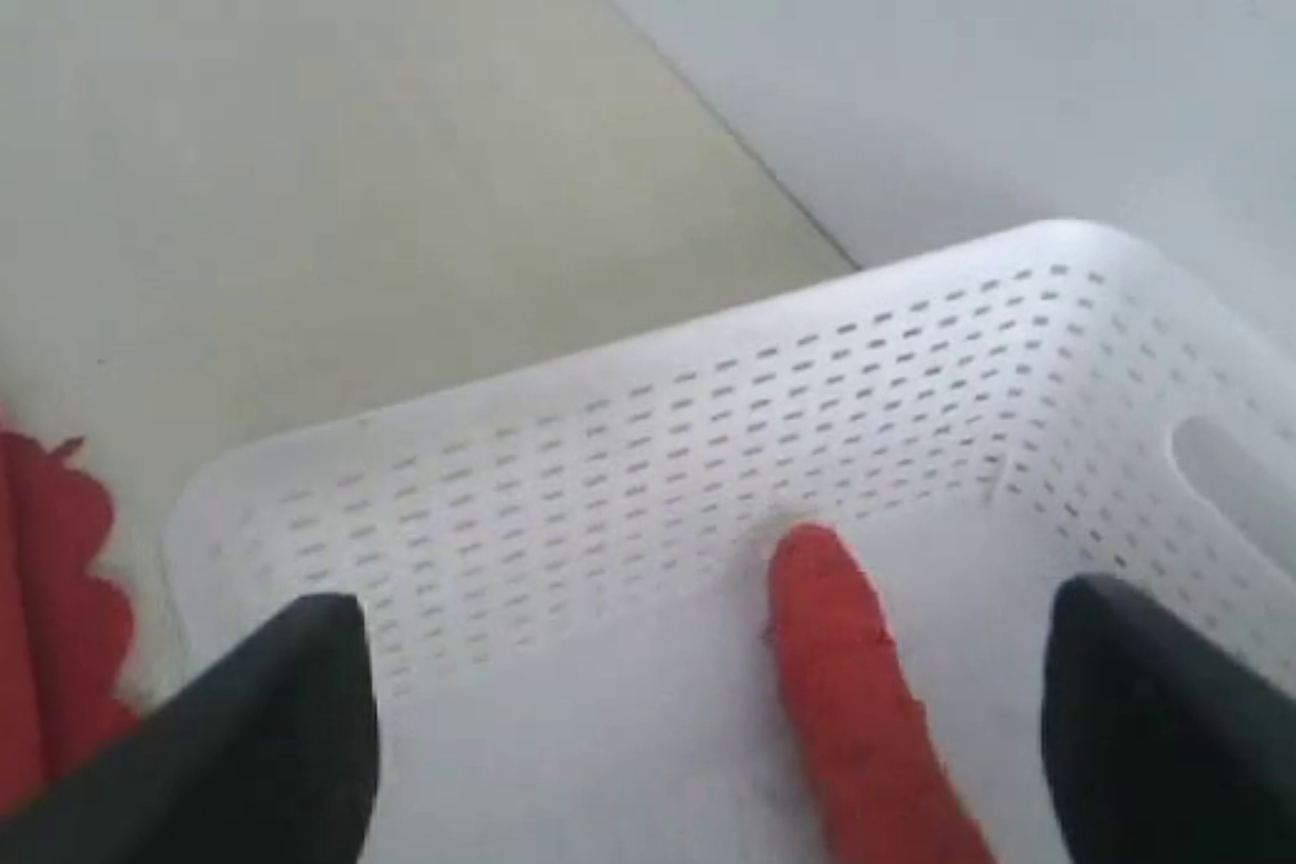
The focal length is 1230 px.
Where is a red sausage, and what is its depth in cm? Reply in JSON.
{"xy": [877, 742], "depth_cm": 26.9}
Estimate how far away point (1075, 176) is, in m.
0.316
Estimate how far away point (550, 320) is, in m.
0.387
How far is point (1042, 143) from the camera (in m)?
0.324
